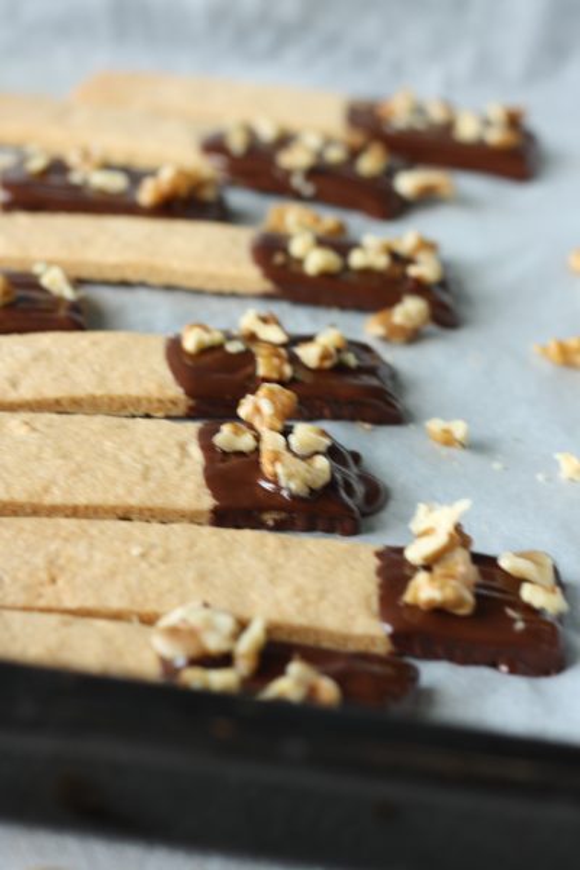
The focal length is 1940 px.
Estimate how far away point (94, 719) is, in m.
0.214
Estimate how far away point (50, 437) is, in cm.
28.4
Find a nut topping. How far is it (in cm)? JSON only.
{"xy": [268, 408], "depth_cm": 28.9}
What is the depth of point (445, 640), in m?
0.257
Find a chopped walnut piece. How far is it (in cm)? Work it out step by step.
Pixel: (195, 632)
Endpoints: (151, 638), (238, 627)
Span in the image = sqrt((238 - 151)^2 + (638 - 627)^2) = 88 px
Real span ≈ 1.1 cm
Depth = focal length * real span / span in the image = 1940 * 1.1 / 88 = 24.2 cm
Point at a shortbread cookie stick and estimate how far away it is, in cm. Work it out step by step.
Pixel: (215, 100)
Endpoints: (76, 89), (342, 112)
Span in the image = sqrt((342 - 76)^2 + (112 - 89)^2) = 267 px
Real span ≈ 5.9 cm
Depth = focal length * real span / span in the image = 1940 * 5.9 / 267 = 42.9 cm
